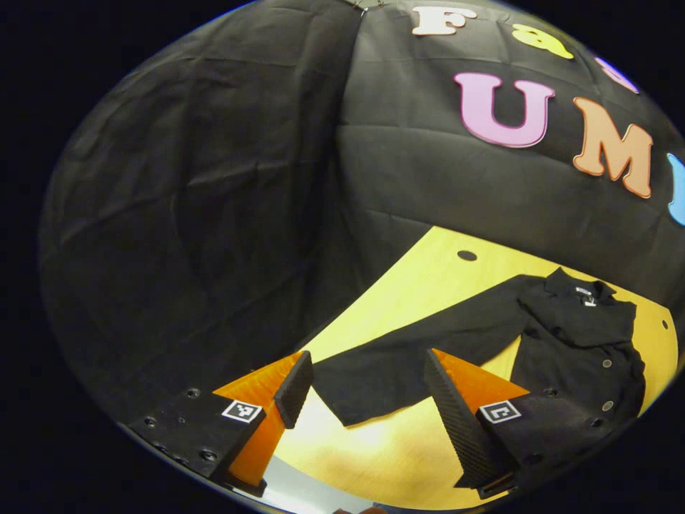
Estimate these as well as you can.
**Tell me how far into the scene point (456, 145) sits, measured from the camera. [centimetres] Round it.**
53cm

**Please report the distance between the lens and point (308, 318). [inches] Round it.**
30in

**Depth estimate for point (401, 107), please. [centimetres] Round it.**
56cm

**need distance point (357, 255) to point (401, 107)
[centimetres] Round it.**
64cm

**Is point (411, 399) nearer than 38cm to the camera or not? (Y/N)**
Y

